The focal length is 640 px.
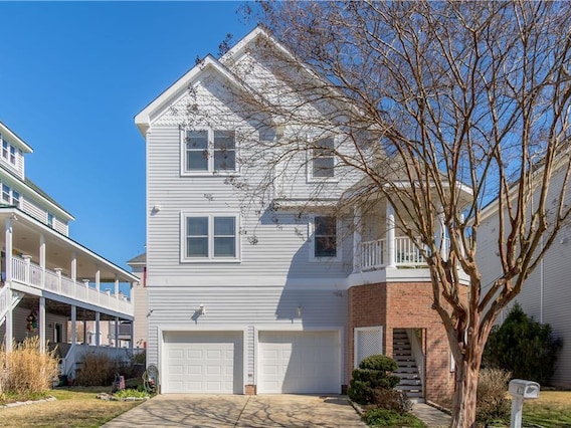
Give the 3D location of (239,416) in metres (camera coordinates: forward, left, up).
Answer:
(14.55, 1.04, -4.62)

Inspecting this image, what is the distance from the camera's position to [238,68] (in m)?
12.7

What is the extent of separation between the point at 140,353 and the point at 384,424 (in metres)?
23.1

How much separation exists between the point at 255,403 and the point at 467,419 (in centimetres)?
773

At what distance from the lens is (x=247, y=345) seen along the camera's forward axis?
1943 cm

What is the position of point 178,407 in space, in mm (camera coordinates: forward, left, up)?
(16080, 2696, -4874)

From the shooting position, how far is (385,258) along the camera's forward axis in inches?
693

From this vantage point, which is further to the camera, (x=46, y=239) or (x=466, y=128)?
(x=46, y=239)

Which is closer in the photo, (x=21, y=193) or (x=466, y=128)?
(x=466, y=128)

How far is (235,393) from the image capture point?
761 inches

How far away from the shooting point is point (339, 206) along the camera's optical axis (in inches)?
543

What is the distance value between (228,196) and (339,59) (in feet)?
31.3

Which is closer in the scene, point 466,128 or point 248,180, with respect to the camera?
point 466,128

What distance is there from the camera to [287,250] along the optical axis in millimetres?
19734

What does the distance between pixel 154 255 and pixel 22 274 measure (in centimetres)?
413

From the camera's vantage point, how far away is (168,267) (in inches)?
770

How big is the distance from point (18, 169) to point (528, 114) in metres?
24.1

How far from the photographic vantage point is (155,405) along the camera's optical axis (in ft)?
53.8

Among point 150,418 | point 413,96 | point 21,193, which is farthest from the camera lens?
point 21,193

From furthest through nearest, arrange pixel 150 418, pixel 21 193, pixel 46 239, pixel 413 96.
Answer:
pixel 21 193
pixel 46 239
pixel 150 418
pixel 413 96

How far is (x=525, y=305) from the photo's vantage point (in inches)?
946

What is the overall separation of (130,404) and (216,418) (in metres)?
3.35

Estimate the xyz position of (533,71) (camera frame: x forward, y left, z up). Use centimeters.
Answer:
(1030, -401, 230)
